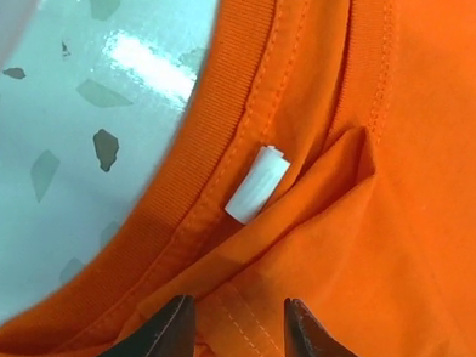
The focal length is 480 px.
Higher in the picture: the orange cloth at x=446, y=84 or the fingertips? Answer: the orange cloth at x=446, y=84
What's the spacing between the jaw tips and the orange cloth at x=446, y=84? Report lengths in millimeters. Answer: 117mm
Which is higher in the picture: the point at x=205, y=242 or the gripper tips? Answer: the point at x=205, y=242
